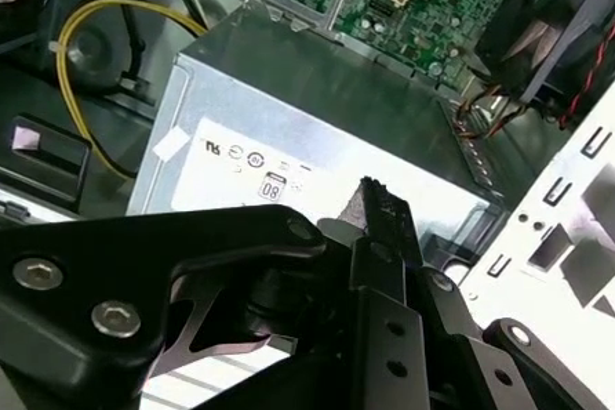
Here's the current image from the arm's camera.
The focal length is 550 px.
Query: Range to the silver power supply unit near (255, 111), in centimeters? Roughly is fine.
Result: 21 centimetres
